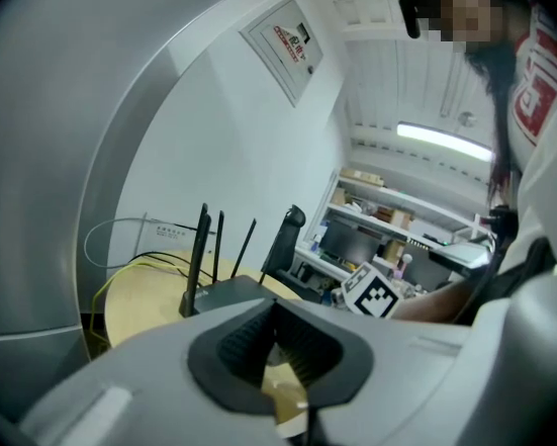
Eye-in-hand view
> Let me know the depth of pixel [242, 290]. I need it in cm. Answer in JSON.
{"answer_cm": 37.0}
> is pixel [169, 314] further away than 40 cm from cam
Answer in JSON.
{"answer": false}
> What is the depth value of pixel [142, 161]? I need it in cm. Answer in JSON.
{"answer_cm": 33.0}
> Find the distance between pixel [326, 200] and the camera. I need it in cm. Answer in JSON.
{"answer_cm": 198.7}
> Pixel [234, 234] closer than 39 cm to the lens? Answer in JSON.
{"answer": false}
